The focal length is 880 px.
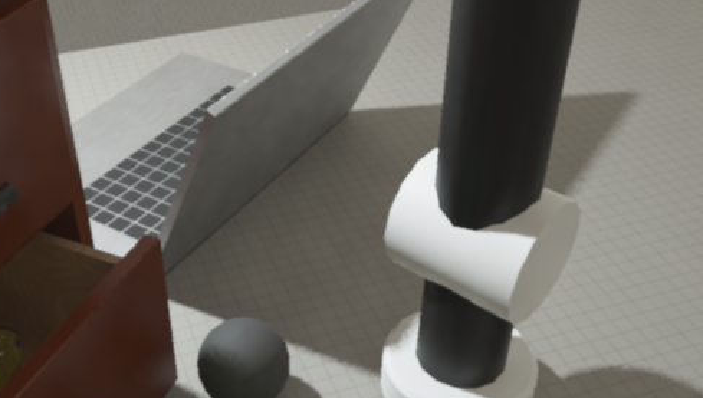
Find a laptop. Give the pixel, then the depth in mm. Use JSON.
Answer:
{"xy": [233, 132], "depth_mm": 634}

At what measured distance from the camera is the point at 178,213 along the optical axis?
0.65m

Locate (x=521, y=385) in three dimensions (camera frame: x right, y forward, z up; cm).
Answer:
(11.6, 61.6, -12.9)

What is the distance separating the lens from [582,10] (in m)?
1.19

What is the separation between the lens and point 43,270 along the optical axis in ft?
1.98

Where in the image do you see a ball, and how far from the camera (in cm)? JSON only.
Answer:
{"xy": [243, 364], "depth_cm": 58.9}

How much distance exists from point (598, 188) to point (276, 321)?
35.3 centimetres

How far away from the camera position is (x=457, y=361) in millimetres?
596

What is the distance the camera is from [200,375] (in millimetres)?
605

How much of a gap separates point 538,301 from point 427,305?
0.07 metres

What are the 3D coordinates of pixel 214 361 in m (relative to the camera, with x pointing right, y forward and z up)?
(-0.093, 0.594, -0.111)

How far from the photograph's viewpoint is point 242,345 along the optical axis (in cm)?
59.4

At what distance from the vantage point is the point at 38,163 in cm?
51.1

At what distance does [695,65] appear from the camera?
42.26 inches
